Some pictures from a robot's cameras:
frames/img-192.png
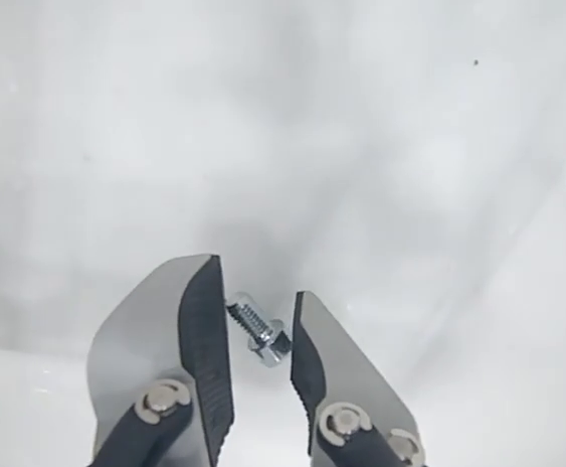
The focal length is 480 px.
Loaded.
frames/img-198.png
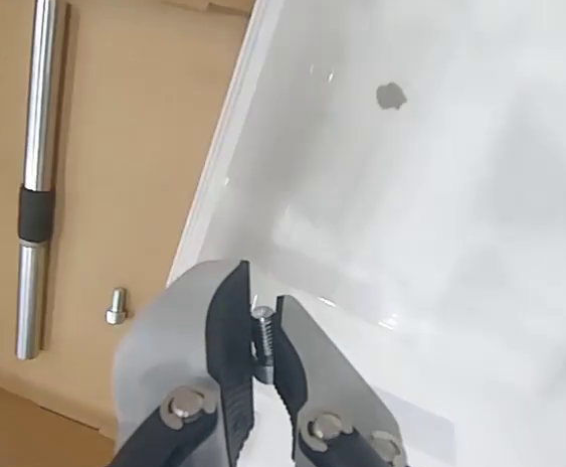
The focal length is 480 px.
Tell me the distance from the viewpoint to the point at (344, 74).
About 0.236 metres
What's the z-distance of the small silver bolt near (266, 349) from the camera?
About 0.125 metres
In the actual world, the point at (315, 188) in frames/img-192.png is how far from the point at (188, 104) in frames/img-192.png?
About 0.039 metres
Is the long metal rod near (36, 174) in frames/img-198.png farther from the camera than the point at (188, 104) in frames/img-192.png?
Yes
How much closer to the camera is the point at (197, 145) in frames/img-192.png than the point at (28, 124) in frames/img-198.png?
0.142 metres
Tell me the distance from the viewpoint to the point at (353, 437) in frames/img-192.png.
About 0.085 metres
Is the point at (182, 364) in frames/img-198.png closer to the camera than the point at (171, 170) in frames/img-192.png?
Yes
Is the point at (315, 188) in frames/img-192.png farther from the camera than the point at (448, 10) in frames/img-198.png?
No
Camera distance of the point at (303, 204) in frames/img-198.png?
About 0.253 metres
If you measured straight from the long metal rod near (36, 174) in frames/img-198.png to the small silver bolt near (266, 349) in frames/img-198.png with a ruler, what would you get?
About 0.211 metres
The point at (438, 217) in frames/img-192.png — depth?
About 0.141 metres
